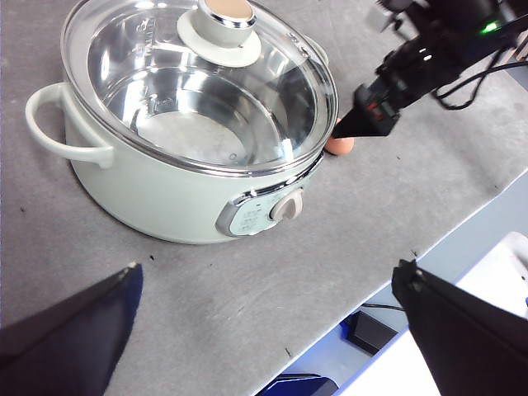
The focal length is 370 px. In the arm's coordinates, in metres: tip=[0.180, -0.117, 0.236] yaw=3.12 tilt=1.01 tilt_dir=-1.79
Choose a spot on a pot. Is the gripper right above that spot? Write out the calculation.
Pot: pixel (186, 140)
Spot straight below the gripper: (186, 386)
Offset right in the picture ≈ -0.035 m
Offset up in the picture ≈ 0.253 m
Picture right, in the arm's axes = (cos(yaw), sin(yaw)) = (cos(3.12), sin(3.12)) = (-1.000, 0.022)
Picture up, in the arm's axes = (-sin(yaw), cos(yaw)) = (-0.022, -1.000)
Move = offset right × picture right + offset up × picture up = -0.035 × (-1.000, 0.022) + 0.253 × (-0.022, -1.000) = (0.029, -0.254) m
Target = tip + move = (0.180, -0.117) + (0.029, -0.254) = (0.209, -0.371) m
Length of the move = √(0.029² + (-0.254)²) = 0.256 m
Lined up (within 0.02 m)? 0.256 ≥ 0.02, so no
